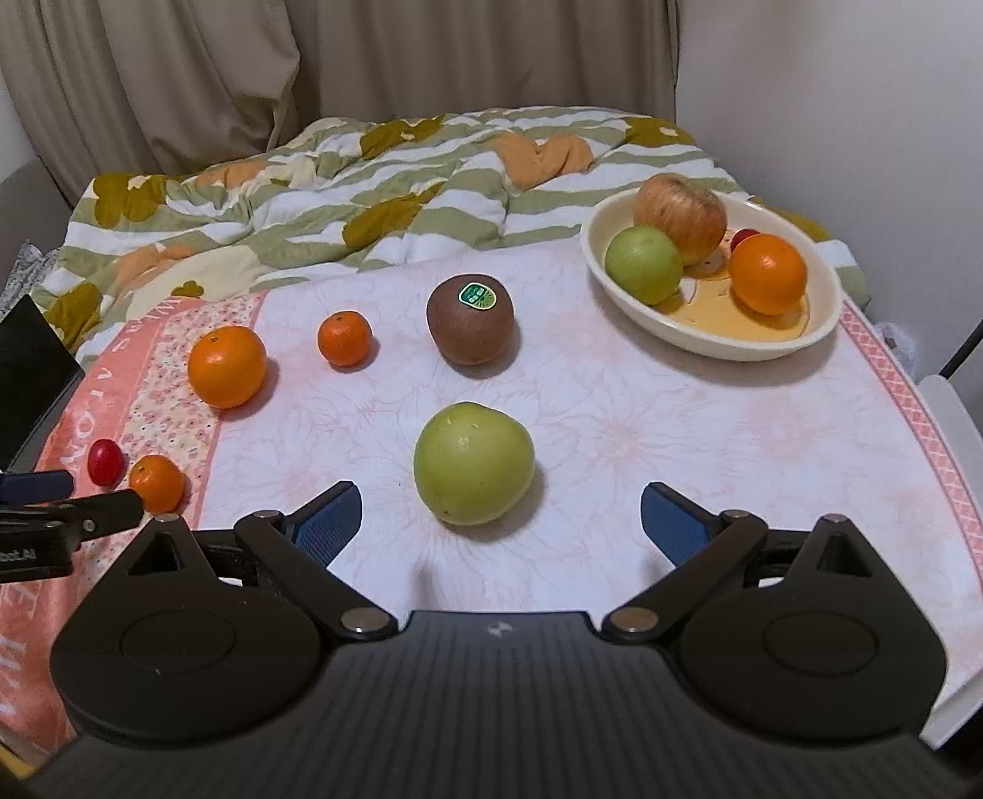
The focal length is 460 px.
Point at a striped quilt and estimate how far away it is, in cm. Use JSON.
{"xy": [353, 195], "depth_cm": 86.0}
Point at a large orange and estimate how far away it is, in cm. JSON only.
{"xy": [227, 362], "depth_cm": 24.9}
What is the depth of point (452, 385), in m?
0.271
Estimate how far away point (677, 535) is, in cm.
10.8
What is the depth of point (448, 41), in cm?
107.9
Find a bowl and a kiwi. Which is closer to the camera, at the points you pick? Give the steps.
Bowl: pixel (609, 217), depth ≈ 33.6 cm
Kiwi: pixel (469, 311), depth ≈ 25.8 cm
Depths: 25.8 < 33.6
Answer: kiwi
